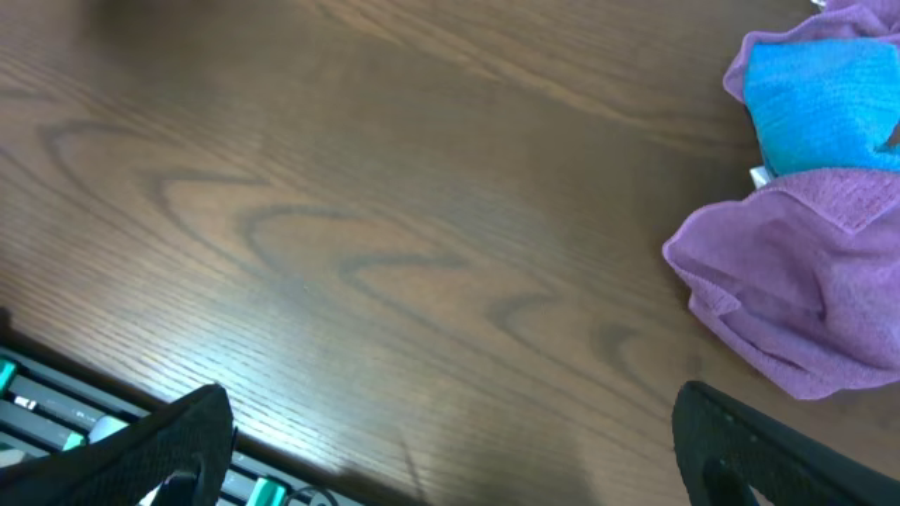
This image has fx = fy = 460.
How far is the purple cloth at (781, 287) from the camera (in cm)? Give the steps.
Actual size ≈ 17.2 cm
Opposite edges: (781, 177), (781, 387)
Size in the image = 387 - 177 = 210 px
Distance from the camera = focal length · actual size / size in the image = 460 · 17.2 / 210 = 37.7 cm
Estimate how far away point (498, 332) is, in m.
0.390
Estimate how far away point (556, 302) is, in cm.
39.7
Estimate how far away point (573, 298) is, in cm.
39.7
